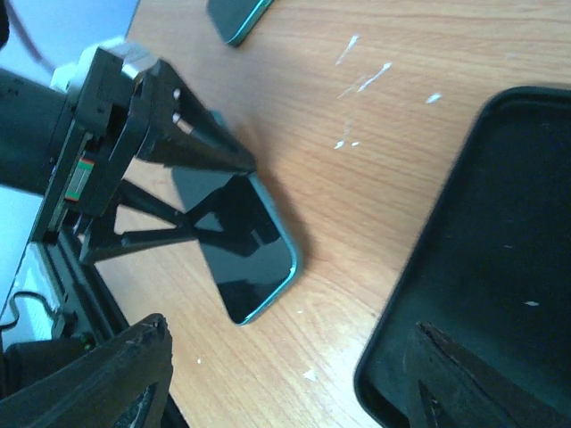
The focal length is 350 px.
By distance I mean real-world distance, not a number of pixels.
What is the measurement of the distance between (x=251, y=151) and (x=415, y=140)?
11.6 centimetres

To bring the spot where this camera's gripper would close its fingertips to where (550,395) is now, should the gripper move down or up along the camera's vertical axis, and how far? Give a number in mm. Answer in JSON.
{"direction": "down", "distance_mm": 31}

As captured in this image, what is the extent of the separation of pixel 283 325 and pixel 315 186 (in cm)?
8.3

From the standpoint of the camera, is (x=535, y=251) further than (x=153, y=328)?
Yes

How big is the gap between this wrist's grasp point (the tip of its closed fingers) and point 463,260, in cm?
8.8

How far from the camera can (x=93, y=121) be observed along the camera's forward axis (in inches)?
5.80

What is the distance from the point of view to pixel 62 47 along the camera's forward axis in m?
0.453

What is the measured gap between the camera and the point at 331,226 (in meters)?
0.194

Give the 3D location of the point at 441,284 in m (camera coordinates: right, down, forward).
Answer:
(0.066, 0.031, 0.147)

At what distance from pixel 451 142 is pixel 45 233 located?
21.7 cm

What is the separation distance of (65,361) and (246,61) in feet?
0.946

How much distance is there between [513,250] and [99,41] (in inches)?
21.41

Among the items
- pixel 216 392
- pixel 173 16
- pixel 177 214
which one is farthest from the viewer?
pixel 173 16

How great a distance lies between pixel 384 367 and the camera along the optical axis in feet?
0.513

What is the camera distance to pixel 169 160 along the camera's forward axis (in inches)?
6.80

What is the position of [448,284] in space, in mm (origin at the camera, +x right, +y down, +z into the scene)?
(68, 30, 145)

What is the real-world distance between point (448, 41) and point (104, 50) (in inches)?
6.76

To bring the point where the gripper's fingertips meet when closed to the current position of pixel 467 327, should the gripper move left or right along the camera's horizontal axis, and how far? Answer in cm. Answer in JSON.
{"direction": "right", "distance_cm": 7.2}

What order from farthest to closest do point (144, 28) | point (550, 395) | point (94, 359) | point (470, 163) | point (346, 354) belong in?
point (144, 28) > point (346, 354) > point (470, 163) > point (550, 395) > point (94, 359)

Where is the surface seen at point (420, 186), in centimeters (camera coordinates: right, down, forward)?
(6.4, -1.2, 16.6)

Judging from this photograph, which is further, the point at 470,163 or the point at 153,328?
the point at 470,163

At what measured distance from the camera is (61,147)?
16.6 centimetres

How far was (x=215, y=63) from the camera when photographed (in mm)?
293

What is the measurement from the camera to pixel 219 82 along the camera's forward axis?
286 millimetres

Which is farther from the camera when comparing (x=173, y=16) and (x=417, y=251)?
(x=173, y=16)

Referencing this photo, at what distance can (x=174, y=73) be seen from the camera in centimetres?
19.3

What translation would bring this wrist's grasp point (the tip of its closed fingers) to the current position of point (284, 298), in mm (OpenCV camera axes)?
(-2, 18, 110)
